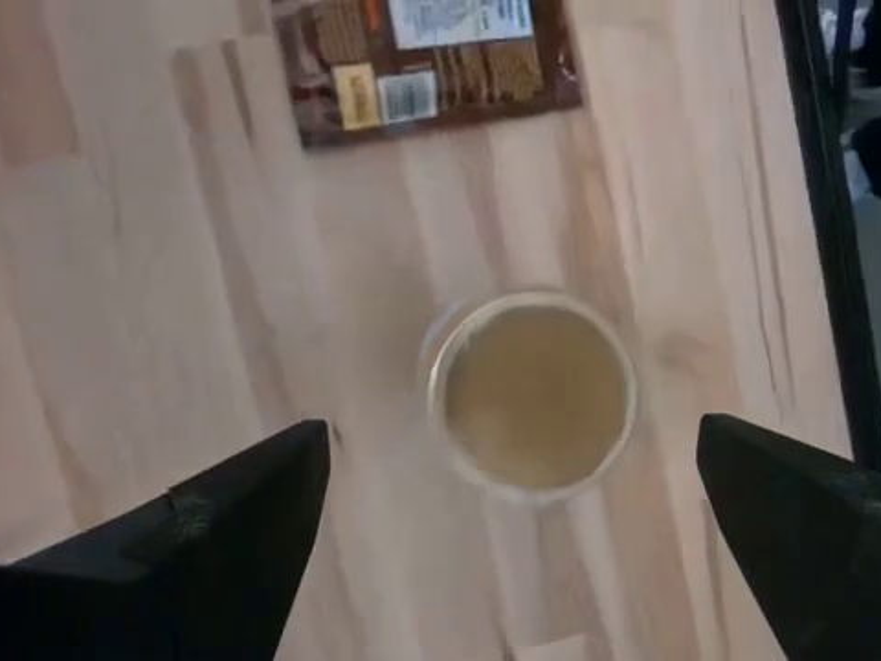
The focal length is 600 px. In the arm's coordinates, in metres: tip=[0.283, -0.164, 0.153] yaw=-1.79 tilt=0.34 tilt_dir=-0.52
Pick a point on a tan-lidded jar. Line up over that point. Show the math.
Tan-lidded jar: at (527, 375)
Where the gripper would land: (471, 402)
Gap right in the picture ≈ 0.016 m
Gap up in the picture ≈ 0.008 m
Picture right, in the arm's axes = (cos(yaw), sin(yaw)) = (cos(-1.79), sin(-1.79)) = (-0.217, -0.976)
Picture up, in the arm's axes = (-sin(yaw), cos(yaw)) = (0.976, -0.217)
Move = gap right * picture right + gap up * picture up = 0.016 * (-0.217, -0.976) + 0.008 * (0.976, -0.217) = (0.004, -0.017) m
New position = tip + move = (0.283, -0.164) + (0.004, -0.017) = (0.287, -0.181) m
Length of the move = sqrt(0.004^2 + (-0.017)^2) = 0.017 m
Already lined up (within 0.02 m)? 0.017 < 0.02, so yes
